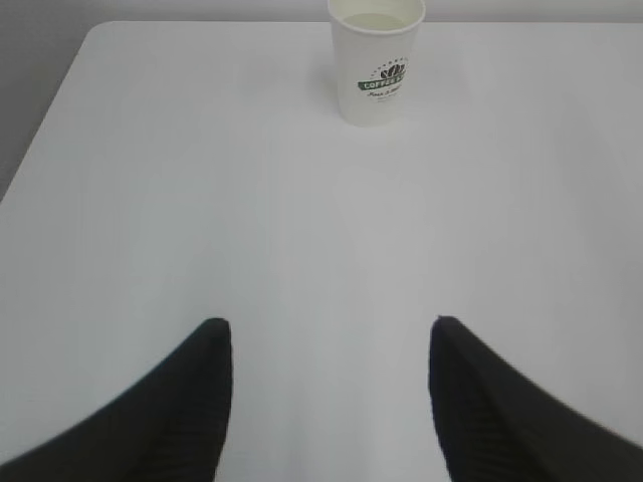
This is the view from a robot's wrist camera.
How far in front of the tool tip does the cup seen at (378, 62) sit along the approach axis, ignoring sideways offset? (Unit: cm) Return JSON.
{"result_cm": 35.7}
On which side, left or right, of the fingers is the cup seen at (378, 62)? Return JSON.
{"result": "right"}
